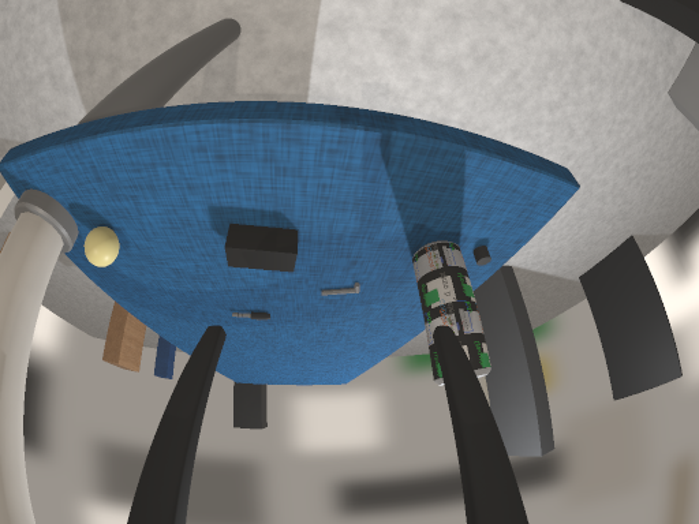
**Which one's nearer, the surface at column 107, row 243 or the hex key @ column 339, row 291?**
the surface at column 107, row 243

**Is the cap @ column 482, row 255 further away from the camera than the surface at column 470, row 270? Yes or no?**
no

**Next: the ball @ column 101, row 246 or the plug @ column 253, row 315, which is closer to the camera?**
the ball

**Give me the depth of the block @ column 261, row 247. Give it in cm.**
~21.3cm

**Depth to the surface at column 210, row 303, please. Give it in cm.**
~35.8cm

**What is the distance between the camera and the can @ column 449, row 303 (cm)?**
~22.3cm

